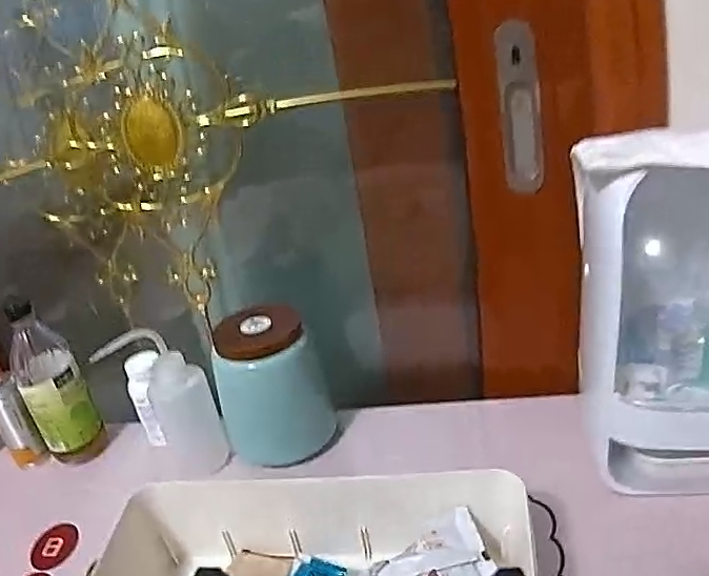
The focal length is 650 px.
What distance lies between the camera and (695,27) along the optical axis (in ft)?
1.58

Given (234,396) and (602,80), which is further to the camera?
(234,396)

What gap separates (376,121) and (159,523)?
413 mm

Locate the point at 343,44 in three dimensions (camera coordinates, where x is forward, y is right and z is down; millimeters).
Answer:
(571, -10, -229)

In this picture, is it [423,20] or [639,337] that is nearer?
[639,337]

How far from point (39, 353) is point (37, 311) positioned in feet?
0.34

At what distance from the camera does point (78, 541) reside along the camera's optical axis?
560 mm

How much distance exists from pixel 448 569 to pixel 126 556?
25.1 centimetres

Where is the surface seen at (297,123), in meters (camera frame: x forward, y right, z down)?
(0.606, -0.054, -0.160)

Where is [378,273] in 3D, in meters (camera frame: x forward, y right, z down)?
(0.677, 0.025, -0.015)

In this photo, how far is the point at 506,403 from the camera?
2.146ft

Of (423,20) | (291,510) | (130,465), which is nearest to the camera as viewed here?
(291,510)

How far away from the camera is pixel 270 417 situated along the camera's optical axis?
593 mm

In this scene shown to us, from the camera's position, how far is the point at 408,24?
555mm

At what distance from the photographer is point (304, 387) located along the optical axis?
0.60 metres

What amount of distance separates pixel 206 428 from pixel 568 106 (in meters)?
0.46

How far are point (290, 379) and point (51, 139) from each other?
367 mm

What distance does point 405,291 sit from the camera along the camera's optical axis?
2.235ft

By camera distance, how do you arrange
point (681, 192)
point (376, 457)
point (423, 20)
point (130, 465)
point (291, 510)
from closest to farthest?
point (681, 192) → point (291, 510) → point (423, 20) → point (376, 457) → point (130, 465)

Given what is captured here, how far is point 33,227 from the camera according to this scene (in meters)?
0.67

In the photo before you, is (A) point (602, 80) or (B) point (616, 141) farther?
(A) point (602, 80)

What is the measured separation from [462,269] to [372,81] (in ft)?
0.69

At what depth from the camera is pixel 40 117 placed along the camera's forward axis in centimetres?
61.4
